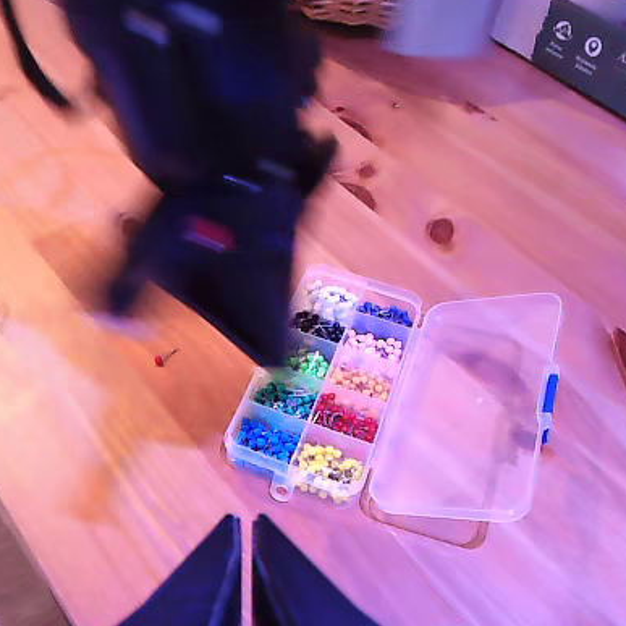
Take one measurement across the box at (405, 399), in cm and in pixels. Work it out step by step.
True size ≈ 13.2 cm
Endpoints: (251, 381), (550, 417)
Size in pixels = √((550 − 251)² + (417 − 381)²) = 301 px
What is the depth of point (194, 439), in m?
0.343
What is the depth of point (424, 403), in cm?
36.1
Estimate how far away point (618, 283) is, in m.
0.419
